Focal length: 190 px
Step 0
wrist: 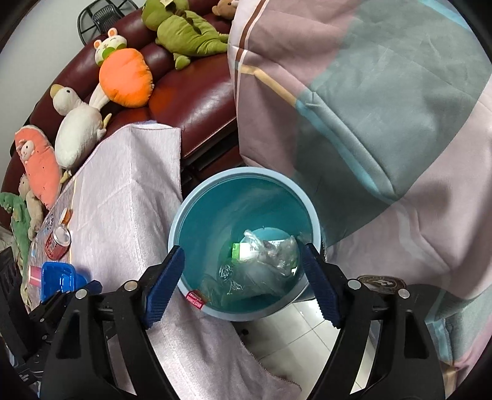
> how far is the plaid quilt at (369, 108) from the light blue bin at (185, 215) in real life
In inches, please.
around 11.9 inches
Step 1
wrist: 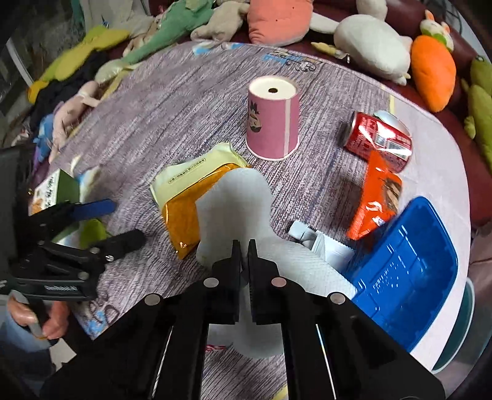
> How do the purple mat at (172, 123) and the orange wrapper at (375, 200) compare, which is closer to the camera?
the orange wrapper
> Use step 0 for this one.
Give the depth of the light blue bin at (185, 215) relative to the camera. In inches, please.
around 12.3 inches
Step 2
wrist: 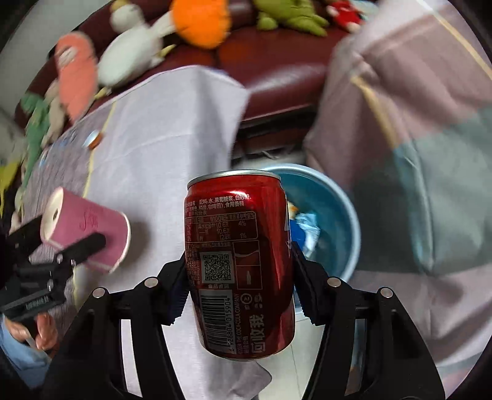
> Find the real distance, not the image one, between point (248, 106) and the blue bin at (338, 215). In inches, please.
around 13.2 inches
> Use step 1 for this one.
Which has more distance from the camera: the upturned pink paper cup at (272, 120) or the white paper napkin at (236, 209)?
the upturned pink paper cup
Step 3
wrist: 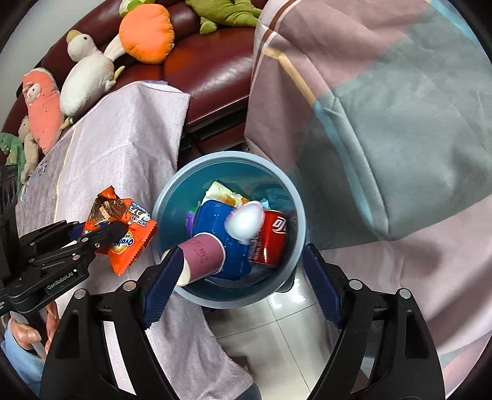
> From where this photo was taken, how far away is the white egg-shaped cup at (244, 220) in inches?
around 11.6 inches
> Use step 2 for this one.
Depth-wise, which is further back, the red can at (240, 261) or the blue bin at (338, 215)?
the blue bin
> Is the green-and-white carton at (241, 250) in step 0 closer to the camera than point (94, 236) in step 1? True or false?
false
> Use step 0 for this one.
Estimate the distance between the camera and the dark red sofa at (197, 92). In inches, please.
around 19.7 inches
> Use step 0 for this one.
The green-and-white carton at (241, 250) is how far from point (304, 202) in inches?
around 9.8 inches
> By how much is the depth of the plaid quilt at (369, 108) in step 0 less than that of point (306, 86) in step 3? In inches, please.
2.2 inches
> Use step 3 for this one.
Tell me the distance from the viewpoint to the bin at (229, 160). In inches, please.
around 11.8 inches
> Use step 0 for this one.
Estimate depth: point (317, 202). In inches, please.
around 11.7 inches
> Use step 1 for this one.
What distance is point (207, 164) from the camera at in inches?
around 7.1 inches
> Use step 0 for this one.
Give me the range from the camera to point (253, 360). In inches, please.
around 9.2 inches
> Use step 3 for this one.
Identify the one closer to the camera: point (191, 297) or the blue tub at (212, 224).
point (191, 297)
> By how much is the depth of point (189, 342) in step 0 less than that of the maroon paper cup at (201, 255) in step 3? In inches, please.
2.8 inches
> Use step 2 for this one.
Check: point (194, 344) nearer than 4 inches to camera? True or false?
false
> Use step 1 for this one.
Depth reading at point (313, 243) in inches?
around 7.3 inches
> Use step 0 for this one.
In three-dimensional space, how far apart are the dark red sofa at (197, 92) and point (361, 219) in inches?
around 21.3 inches
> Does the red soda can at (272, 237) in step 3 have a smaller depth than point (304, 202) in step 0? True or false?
false
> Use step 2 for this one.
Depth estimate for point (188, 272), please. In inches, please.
around 3.5 inches
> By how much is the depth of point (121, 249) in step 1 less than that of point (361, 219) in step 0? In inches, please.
3.0 inches
